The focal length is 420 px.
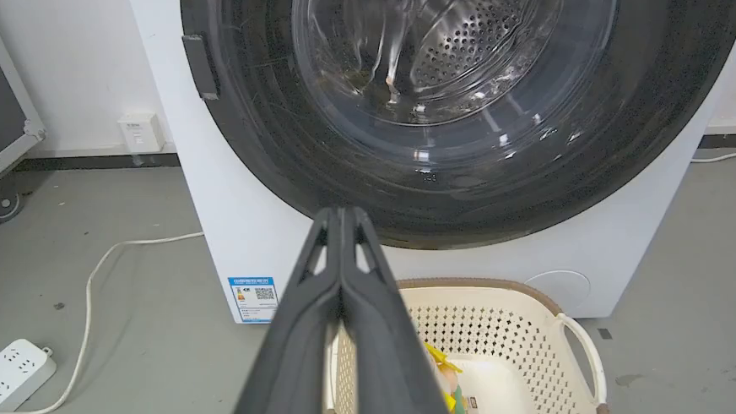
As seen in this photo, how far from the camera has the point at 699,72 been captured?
366 mm

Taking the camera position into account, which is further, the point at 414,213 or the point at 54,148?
the point at 54,148

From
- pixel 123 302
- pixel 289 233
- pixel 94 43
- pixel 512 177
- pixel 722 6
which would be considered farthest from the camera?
pixel 94 43

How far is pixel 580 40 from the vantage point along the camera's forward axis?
0.416 meters

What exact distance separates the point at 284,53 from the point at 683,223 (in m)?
0.896

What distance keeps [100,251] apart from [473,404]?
802 mm

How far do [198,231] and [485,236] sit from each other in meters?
0.662

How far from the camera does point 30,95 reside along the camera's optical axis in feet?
3.226

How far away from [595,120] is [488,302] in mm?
287

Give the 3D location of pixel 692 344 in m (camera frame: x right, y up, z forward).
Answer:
(0.509, -0.216, 0.653)

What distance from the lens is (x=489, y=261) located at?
0.578 metres

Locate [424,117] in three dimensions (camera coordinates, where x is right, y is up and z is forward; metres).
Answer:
(0.065, 0.106, 0.486)

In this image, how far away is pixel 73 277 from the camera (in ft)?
2.653

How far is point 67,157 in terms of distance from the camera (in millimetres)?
1101

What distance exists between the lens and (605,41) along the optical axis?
1.304ft

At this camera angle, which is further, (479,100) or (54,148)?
(54,148)

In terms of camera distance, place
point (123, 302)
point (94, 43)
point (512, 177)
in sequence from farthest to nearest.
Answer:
point (94, 43) > point (123, 302) > point (512, 177)

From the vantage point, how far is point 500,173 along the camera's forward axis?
45.5cm

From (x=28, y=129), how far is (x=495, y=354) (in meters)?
1.151

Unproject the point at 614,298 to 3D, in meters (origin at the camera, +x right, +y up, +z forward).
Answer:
(0.373, -0.140, 0.635)

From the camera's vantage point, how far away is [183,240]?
882 millimetres

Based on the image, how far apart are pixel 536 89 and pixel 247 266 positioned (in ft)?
1.428

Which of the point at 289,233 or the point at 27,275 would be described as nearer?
the point at 289,233
